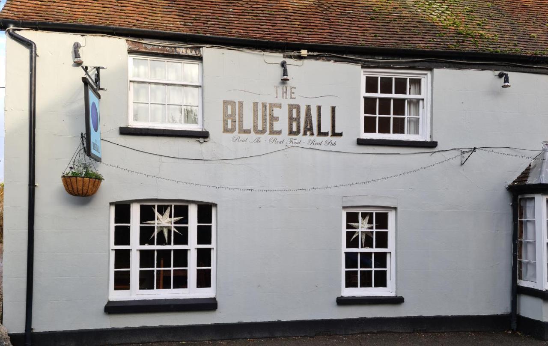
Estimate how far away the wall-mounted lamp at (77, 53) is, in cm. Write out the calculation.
Opposite edges: (75, 41), (78, 66)
Real span ~ 39.3 cm
Span in pixels = sqrt((78 - 75)**2 + (66 - 41)**2) = 25 px
Focal length ~ 460 px
Depth = focal length * real span / span in pixels = 460 * 39.3 / 25 = 723.1 cm
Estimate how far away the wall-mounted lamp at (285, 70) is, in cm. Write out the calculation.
Opposite edges: (282, 60), (285, 81)
Real span ~ 37.8 cm
Span in pixels = sqrt((285 - 282)**2 + (81 - 60)**2) = 21 px
Depth = focal length * real span / span in pixels = 460 * 37.8 / 21 = 828.0 cm
